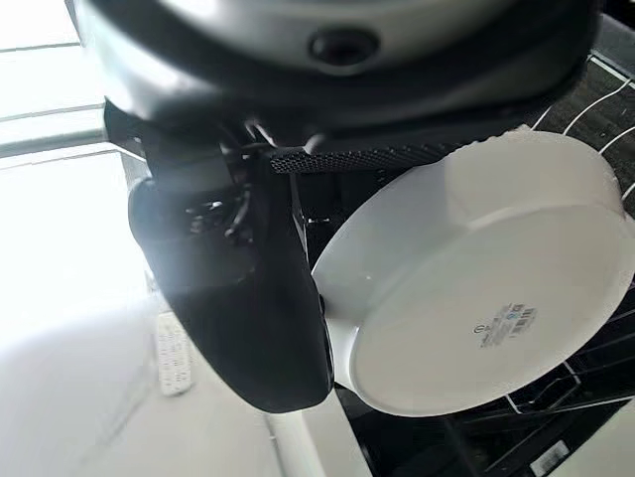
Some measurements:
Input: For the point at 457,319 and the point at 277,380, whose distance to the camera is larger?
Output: The point at 457,319.
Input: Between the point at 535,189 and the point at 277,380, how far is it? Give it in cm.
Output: 9.2 centimeters.
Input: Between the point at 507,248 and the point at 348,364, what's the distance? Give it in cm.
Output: 6.4 centimeters.
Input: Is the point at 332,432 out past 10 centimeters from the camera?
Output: Yep.
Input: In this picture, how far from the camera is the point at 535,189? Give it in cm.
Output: 8.9 centimeters.
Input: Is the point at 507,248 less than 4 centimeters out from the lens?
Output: Nope.
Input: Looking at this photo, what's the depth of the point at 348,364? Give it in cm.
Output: 10.5 centimeters.
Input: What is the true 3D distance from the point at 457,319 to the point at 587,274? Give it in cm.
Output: 5.1 centimeters.
